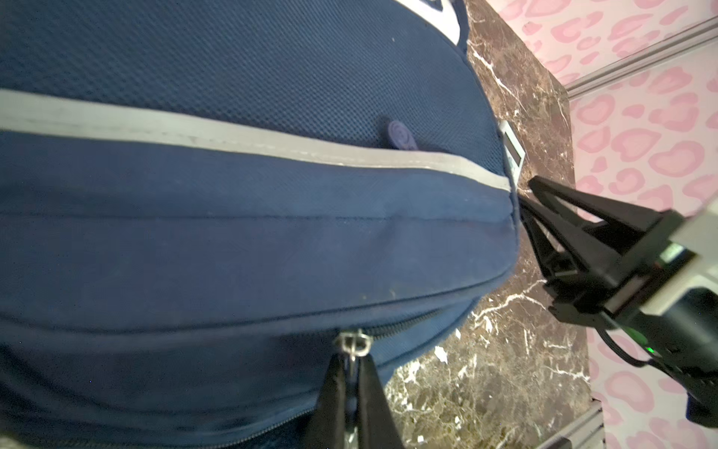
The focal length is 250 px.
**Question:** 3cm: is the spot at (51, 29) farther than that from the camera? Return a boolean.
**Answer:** True

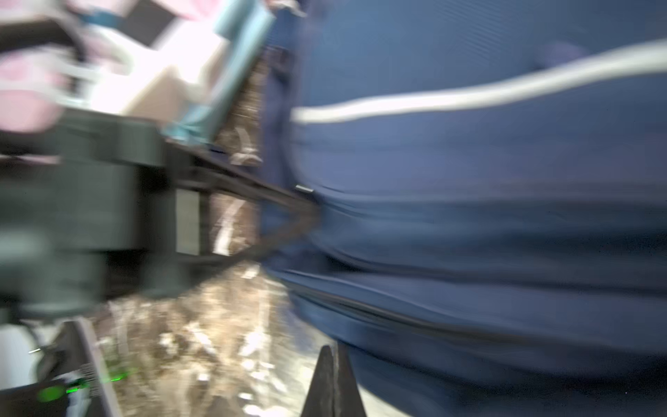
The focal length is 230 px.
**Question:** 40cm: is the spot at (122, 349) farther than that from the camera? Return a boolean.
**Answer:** False

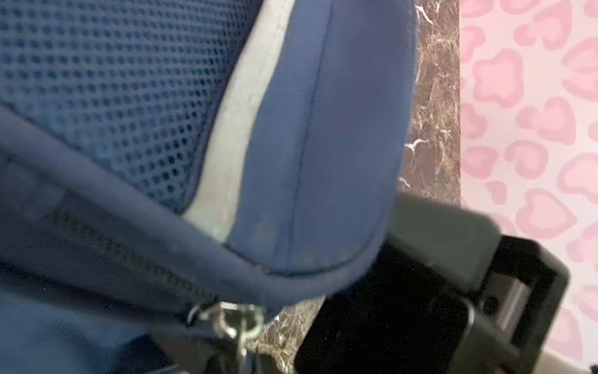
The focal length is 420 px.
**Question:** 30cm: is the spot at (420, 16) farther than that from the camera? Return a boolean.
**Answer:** True

